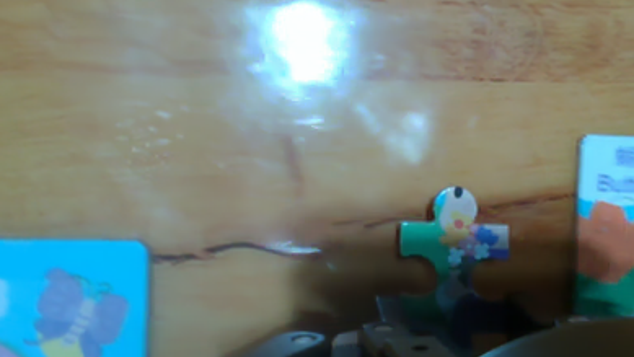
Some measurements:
What's the camera's distance to the point at (414, 289)?
Answer:
0.231 metres
In this picture, how far from the camera is the wooden table located at (41, 41)?
Answer:
0.226 metres
Tell me if the point at (525, 52) is beyond 0.43 metres from the camera.
Answer:
nope
Using depth, how far is the wooden table located at (41, 41) from the point at (414, 289)?
Answer:
0.138 metres
Please give distance of the point at (455, 326) from the point at (255, 227).
Answer:
0.069 metres
From where this photo was taken, how far away is the point at (255, 227)?
Answer:
0.230 metres
What's the camera depth reading for the point at (158, 163)?
Answer:
0.229 metres
Depth to the point at (455, 326), please.
Answer:
0.231 metres
